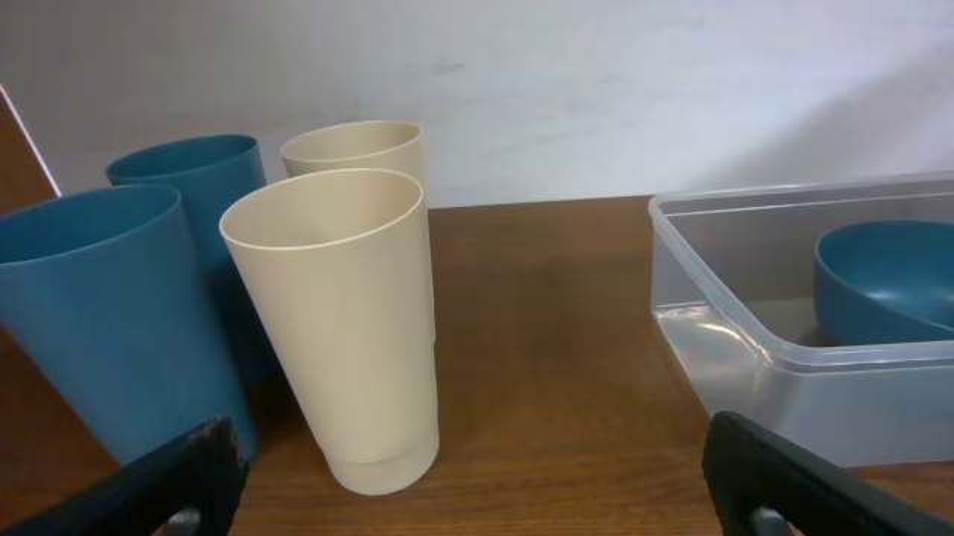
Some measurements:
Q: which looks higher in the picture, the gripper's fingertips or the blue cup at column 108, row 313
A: the blue cup at column 108, row 313
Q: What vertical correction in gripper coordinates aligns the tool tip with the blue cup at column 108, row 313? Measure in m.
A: 0.038 m down
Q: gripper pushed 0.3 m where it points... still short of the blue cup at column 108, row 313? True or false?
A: false
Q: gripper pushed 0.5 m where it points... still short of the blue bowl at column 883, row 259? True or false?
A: false
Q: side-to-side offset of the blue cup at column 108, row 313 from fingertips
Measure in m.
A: 0.162 m to the left
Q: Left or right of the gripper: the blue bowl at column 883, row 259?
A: right
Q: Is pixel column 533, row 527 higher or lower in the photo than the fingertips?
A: lower
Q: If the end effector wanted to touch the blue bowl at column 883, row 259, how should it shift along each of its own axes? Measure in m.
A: 0.306 m to the right, 0.080 m down and 0.259 m forward
